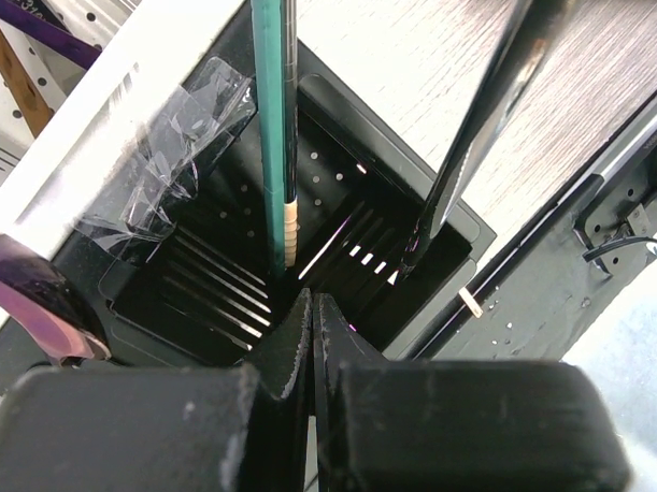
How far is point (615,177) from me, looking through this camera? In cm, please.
About 33.2 centimeters.
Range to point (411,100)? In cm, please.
Estimated at 26.1 centimeters.
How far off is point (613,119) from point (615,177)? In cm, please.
~4.5 centimeters
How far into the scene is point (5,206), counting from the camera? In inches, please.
The depth is 3.7 inches.
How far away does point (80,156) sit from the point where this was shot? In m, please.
Estimated at 0.101 meters.
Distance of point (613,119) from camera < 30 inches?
yes
